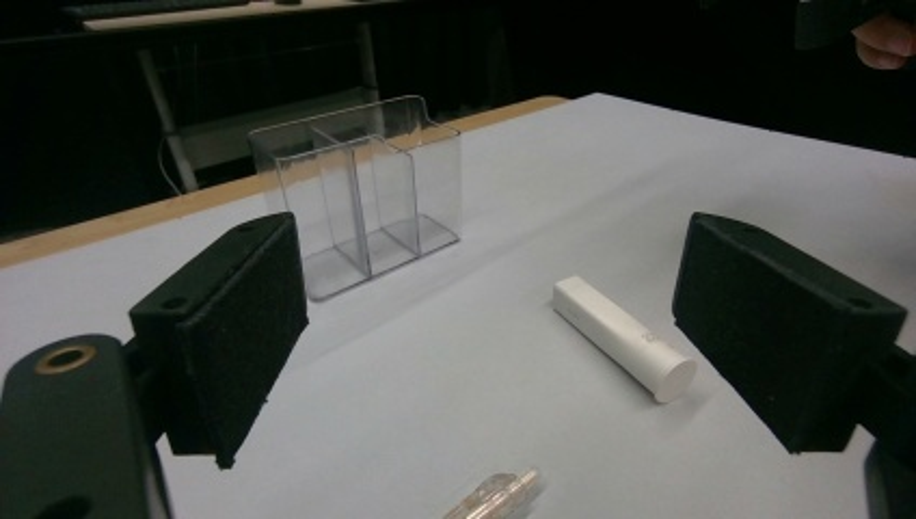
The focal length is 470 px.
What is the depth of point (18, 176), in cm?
145.5
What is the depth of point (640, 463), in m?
0.211
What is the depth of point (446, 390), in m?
0.249
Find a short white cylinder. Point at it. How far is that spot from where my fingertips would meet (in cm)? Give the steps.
Where the fingertips would meet: at (478, 239), depth ≈ 10.8 cm
Short white cylinder: at (625, 336), depth ≈ 24.9 cm
Ahead = object depth - fingertip depth = 24.9 - 10.8 = 14.1 cm
Right of the fingertips ≈ 8.4 cm
Down from the fingertips ≈ 4.5 cm
Total distance = √(ahead² + right² + down²) = √(14.1² + 8.4² + 4.5²) = 17.0 cm
